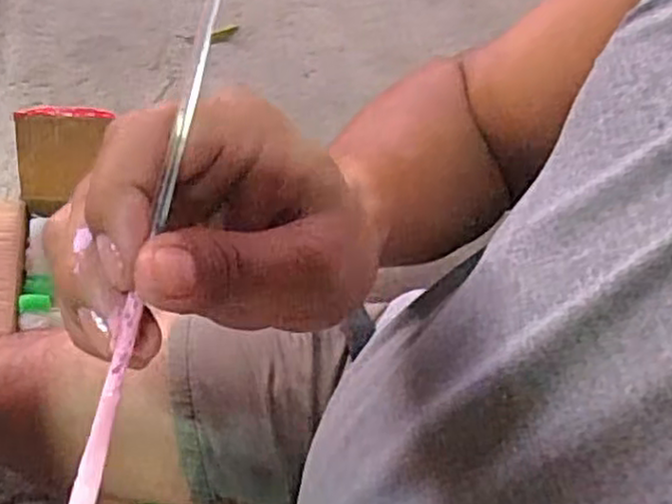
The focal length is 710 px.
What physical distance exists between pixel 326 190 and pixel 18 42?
1343mm

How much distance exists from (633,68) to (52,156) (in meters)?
0.765

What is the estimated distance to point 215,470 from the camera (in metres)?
0.532

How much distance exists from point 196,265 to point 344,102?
1292 millimetres

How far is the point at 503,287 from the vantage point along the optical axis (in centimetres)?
30.7

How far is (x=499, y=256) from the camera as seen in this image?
31.5cm

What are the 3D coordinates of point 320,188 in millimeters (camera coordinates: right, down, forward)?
(-7, -21, 233)

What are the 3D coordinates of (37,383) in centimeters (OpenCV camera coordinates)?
(-23.8, 10.6, 53.5)

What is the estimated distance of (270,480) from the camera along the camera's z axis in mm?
536

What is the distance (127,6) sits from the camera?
4.842ft

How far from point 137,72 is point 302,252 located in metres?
1.283

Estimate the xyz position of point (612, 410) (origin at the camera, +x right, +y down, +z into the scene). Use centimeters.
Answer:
(8.1, 4.9, 25.5)

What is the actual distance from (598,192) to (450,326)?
92 millimetres

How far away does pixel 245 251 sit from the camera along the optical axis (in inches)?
8.49

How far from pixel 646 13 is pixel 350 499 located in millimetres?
244

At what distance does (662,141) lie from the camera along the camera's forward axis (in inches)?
10.17

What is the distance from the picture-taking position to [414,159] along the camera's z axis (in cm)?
38.1

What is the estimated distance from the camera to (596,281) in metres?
0.266
